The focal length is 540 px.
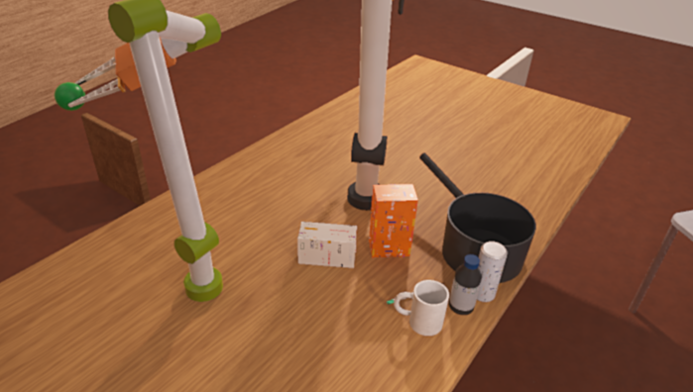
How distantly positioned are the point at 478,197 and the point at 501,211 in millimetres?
68

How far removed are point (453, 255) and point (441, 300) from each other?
6.24 inches

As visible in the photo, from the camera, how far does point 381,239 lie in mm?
1239

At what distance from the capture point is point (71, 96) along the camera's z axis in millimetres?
1066

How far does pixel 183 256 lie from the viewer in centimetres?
108.1

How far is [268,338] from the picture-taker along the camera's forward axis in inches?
42.14

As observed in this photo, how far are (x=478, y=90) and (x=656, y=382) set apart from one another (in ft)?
3.941

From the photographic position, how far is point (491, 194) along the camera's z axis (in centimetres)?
130.5

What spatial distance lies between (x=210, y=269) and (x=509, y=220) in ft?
2.350

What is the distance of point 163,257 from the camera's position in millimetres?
1245

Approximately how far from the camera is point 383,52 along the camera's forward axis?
113.2cm

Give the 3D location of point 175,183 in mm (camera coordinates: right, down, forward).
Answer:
(-314, -23, 989)

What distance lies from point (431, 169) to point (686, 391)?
4.112ft

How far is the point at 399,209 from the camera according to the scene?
119.2cm

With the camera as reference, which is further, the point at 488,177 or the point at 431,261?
the point at 488,177

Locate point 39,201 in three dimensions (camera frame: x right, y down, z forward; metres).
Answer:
(-1.431, 0.026, 2.501)

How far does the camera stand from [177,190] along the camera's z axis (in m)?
0.997

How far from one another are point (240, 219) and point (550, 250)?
1537mm

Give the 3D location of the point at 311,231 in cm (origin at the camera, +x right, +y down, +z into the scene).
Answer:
(-7.9, 8.0, 122.2)
